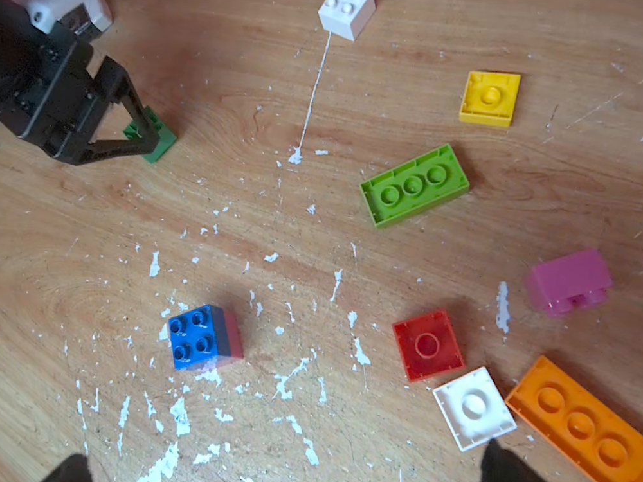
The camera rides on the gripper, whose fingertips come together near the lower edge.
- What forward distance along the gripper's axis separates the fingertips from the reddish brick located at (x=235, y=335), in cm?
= 17.4
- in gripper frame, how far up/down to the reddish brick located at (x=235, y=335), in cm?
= down by 10.7
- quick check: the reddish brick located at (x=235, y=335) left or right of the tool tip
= left
